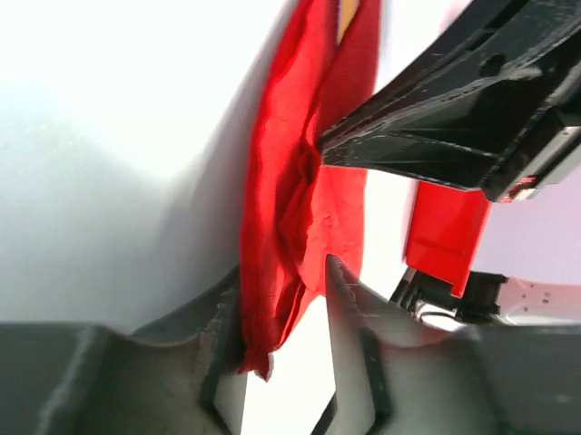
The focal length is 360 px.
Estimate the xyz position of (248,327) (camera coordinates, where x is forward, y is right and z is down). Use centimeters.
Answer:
(11.1, -1.4, 3.4)

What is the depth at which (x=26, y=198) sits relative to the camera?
0.235ft

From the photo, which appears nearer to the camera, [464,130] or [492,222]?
[464,130]

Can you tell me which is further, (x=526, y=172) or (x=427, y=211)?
(x=427, y=211)

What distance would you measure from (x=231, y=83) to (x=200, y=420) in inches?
3.68

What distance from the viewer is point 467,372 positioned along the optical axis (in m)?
0.03

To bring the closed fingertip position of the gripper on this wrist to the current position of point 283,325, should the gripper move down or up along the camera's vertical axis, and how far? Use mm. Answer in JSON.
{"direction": "down", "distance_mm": 30}

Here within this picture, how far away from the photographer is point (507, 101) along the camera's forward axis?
14.8 cm

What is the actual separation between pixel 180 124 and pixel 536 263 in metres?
0.90

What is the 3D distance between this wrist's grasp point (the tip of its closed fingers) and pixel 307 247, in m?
0.02

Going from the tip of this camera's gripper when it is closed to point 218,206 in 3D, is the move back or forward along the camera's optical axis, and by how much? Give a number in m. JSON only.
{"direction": "back", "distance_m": 0.026}

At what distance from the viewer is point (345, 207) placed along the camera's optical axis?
0.20m

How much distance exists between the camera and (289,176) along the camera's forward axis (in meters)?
0.15

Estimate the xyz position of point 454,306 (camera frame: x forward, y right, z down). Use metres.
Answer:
(0.556, 0.253, 0.136)

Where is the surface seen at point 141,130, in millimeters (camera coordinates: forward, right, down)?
(90, -39, -23)

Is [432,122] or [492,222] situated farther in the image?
[492,222]

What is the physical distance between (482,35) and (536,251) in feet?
2.64

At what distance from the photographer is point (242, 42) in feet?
0.37

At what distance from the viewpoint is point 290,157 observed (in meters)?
0.14

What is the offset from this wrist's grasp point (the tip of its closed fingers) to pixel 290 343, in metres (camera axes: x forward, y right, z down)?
(0.062, 0.000, 0.056)

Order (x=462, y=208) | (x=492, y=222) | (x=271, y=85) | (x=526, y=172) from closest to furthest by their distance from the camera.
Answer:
1. (x=271, y=85)
2. (x=526, y=172)
3. (x=462, y=208)
4. (x=492, y=222)

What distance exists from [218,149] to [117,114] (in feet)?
0.12

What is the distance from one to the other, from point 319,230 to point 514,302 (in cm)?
44.6

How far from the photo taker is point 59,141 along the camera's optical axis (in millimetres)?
74

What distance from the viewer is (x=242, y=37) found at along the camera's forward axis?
0.365 ft

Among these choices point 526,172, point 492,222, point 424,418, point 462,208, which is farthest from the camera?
point 492,222
